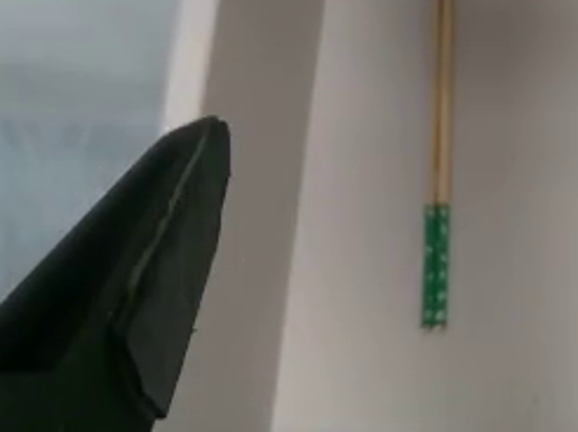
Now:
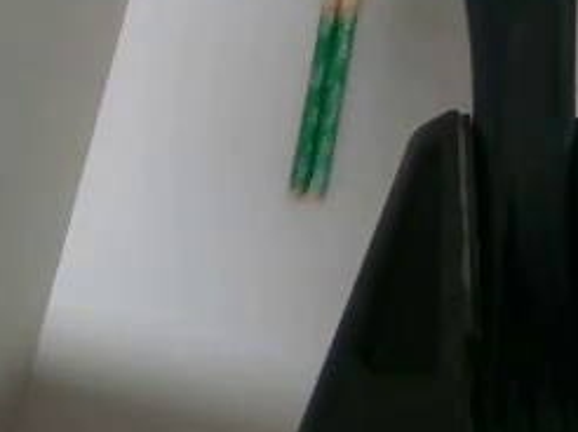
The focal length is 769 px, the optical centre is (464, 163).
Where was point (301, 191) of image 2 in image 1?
[430, 327]
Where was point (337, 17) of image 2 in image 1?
[436, 209]
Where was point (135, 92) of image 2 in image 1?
[310, 275]
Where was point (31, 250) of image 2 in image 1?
[262, 391]
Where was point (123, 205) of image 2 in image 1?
[312, 352]
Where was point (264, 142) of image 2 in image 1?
[400, 296]
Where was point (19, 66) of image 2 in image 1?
[253, 276]
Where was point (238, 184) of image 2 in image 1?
[386, 327]
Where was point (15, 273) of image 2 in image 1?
[256, 408]
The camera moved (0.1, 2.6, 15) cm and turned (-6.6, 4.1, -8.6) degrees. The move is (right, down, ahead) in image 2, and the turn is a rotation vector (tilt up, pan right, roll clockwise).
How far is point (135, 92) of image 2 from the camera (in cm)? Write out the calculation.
Match in image 1: (310, 275)
Lens distortion: small
Corrected for the turn = (310, 275) rotated by (6.6, -4.1, 8.6) degrees = (245, 159)
Shift in x = 245 - 135 = 110 px
Pixels from centre = 245 - 464 = -219 px
Depth = (focal length * move right - pixels from centre * move ahead) / shift = (769 * 0.1 - (-219) * 15) / 110 = (76.9 - (-3285)) / 110 = 3361.9 / 110 = 30.6 cm
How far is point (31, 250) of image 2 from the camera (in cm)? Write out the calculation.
Match in image 1: (262, 391)
Lens distortion: small
Corrected for the turn = (262, 391) rotated by (6.6, -4.1, 8.6) degrees = (182, 265)
Shift in x = 182 - 31 = 151 px
Pixels from centre = 182 - 464 = -282 px
Depth = (focal length * move right - pixels from centre * move ahead) / shift = (769 * 0.1 - (-282) * 15) / 151 = (76.9 - (-4230)) / 151 = 4306.9 / 151 = 28.5 cm
